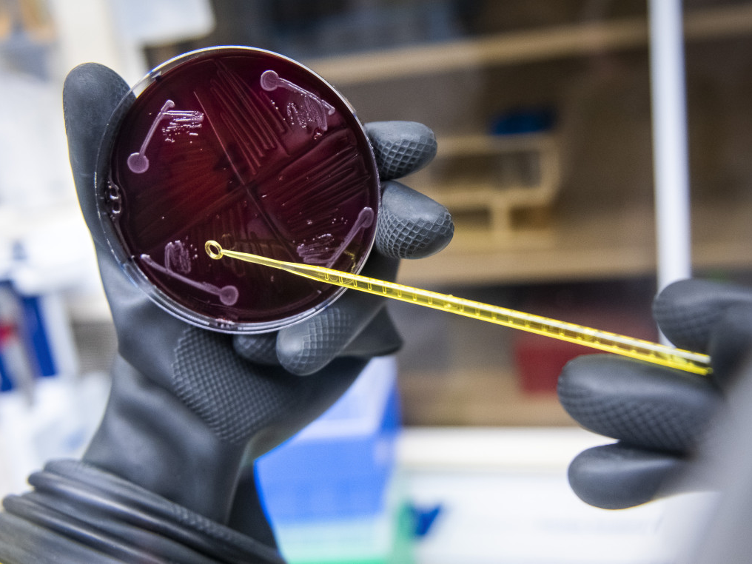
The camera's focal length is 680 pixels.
For the petri dish, the width is nine centimetres.
Relative to the camera, the petri dish sits at a depth of twenty-one centimetres.
From the glove cuff at (108,524) to the petri dish at (237,186) it is eleven centimetres.
The glove cuff lies at roughly twenty centimetres from the camera.
